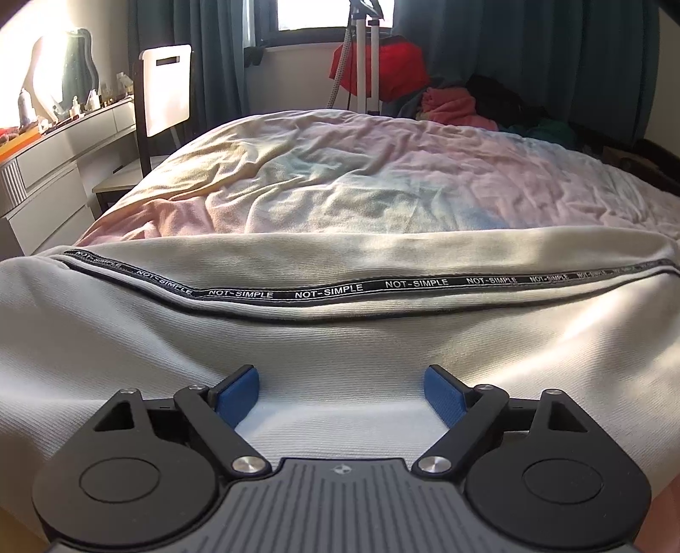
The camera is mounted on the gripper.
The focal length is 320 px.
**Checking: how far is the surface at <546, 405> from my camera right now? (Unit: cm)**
About 7.8 cm.

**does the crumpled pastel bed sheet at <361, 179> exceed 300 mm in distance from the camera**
Yes.

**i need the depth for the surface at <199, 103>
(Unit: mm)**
About 1417 mm.

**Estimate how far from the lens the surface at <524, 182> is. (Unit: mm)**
About 395 mm.

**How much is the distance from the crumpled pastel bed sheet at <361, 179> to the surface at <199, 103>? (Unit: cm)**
About 162.6 cm.

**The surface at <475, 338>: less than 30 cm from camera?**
Yes.

